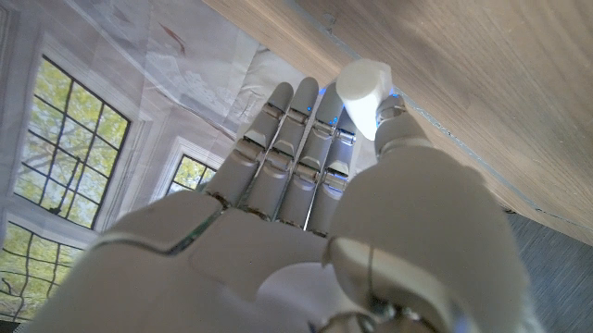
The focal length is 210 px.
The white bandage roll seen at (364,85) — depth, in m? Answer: Depth: 0.10m.
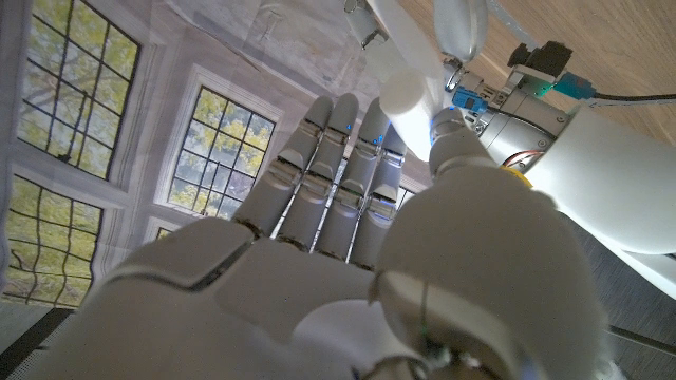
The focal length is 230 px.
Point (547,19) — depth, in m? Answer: Depth: 0.35m.
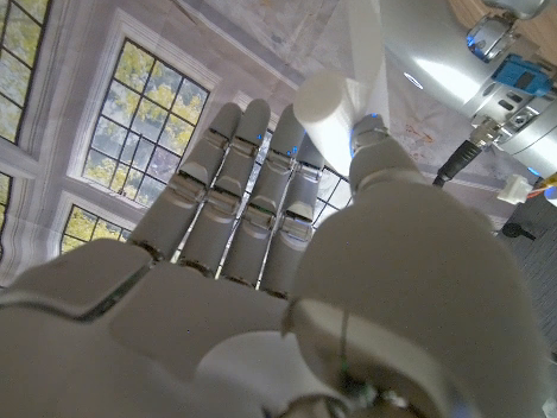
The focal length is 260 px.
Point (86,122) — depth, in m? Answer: Depth: 0.47m.
